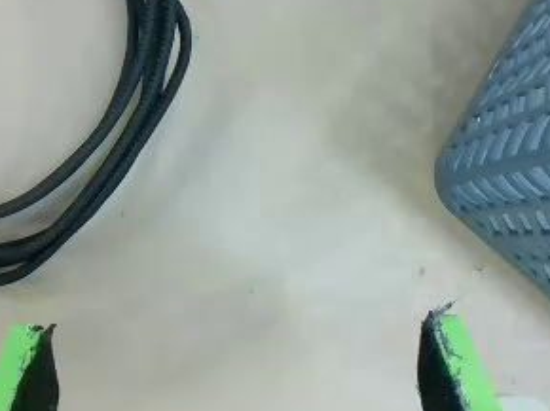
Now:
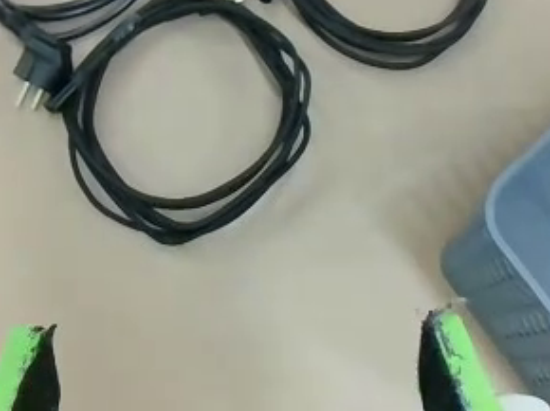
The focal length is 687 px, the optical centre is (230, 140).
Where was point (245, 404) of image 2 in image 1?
out of view
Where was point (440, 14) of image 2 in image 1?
out of view
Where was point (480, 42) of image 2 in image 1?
out of view
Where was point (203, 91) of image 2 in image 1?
out of view
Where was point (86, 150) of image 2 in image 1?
out of view
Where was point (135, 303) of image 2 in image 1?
out of view
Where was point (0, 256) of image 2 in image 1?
out of view
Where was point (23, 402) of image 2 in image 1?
on the gripper
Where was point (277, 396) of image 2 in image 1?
out of view
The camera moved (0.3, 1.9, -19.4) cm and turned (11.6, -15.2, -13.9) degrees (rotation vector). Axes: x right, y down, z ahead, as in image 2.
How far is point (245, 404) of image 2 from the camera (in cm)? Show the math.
Match in image 1: out of view, so can't triangulate
Depth ≈ 39.7 cm
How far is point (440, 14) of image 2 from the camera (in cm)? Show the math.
Match in image 1: out of view, so can't triangulate
Depth ≈ 48.1 cm
